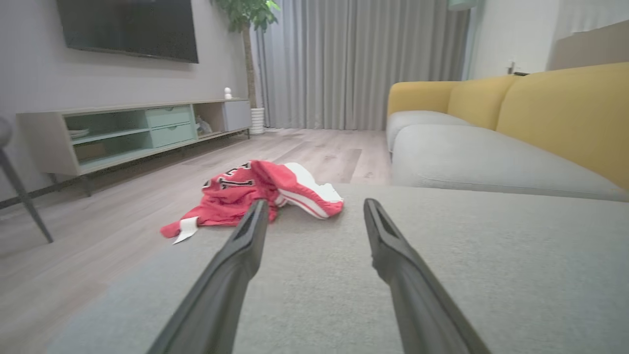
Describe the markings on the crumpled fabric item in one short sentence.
It has dark lettering with white outlines and white stripes along its trim.
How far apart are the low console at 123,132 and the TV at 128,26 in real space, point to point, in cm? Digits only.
87
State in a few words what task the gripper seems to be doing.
Picking up a red garment
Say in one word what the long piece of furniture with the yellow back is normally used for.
Sitting
